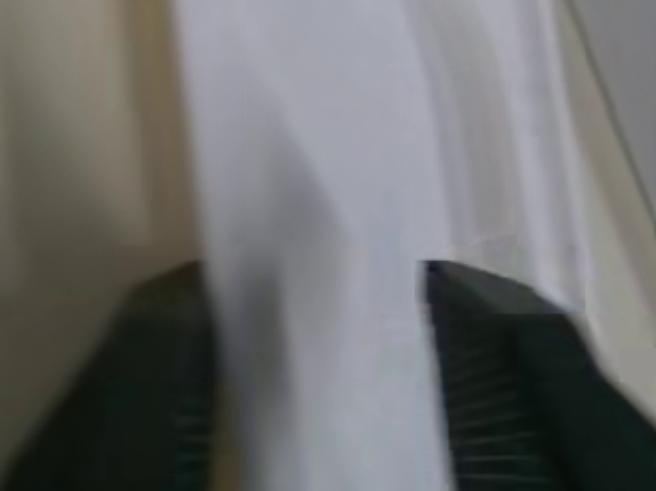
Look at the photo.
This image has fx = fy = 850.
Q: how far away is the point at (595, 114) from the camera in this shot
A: About 20.6 cm
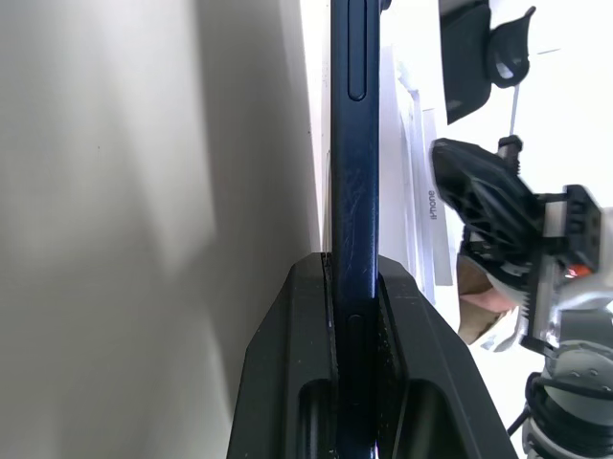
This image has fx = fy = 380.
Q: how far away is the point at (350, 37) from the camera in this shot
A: About 7.2 cm
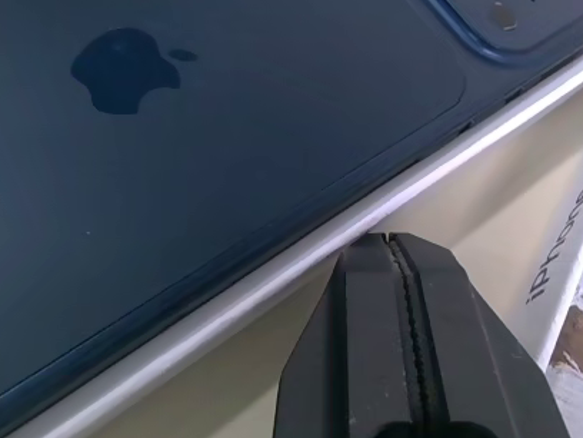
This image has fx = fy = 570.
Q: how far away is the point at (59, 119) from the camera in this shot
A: About 9.1 cm
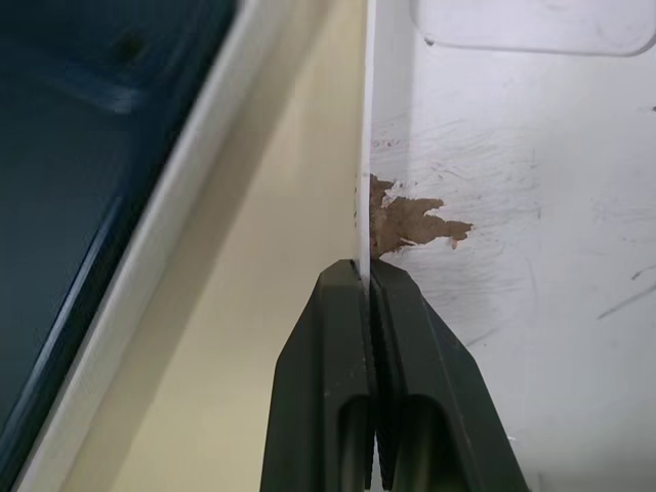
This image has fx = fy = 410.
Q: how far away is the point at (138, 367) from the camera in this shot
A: About 11.4 cm
